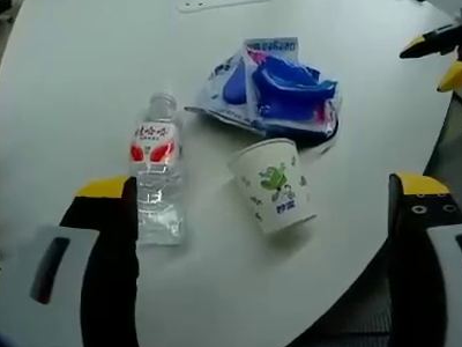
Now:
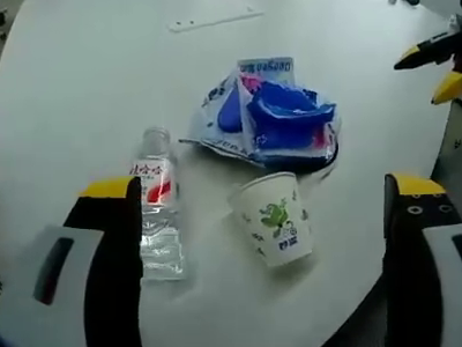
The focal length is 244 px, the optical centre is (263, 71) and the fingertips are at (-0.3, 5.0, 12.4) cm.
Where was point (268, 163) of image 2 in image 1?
[270, 132]
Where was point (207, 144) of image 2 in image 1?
[211, 111]
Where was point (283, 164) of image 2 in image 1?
[284, 134]
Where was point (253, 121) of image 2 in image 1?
[258, 91]
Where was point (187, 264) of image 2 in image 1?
[186, 227]
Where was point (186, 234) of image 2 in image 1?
[187, 197]
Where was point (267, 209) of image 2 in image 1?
[267, 172]
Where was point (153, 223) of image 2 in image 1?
[155, 183]
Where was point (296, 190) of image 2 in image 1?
[295, 156]
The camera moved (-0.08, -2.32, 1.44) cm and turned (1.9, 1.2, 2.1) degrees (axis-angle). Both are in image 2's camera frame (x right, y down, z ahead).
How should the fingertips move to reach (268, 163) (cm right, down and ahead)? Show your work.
Same point in image 1: (270, 132)
Lens distortion: too large to triangulate
Depth ≈ 24.7 cm
Right of the camera ≈ 0.6 cm
Down from the camera ≈ 9.8 cm
From the fingertips = (right, down, depth) − fingertips = (0.6, 9.8, 24.7) − (-0.3, 5.0, 12.4) = (0.9, 4.8, 12.3) cm
Between the fingers? no
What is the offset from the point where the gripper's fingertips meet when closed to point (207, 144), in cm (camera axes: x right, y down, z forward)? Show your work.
Same point in image 1: (211, 111)
Lens distortion: too large to triangulate
Depth ≈ 26.1 cm
Right of the camera ≈ -6.3 cm
Down from the camera ≈ 8.1 cm
From the fingertips = (right, down, depth) − fingertips = (-6.3, 8.1, 26.1) − (-0.3, 5.0, 12.4) = (-6.0, 3.1, 13.7) cm
Between the fingers? no
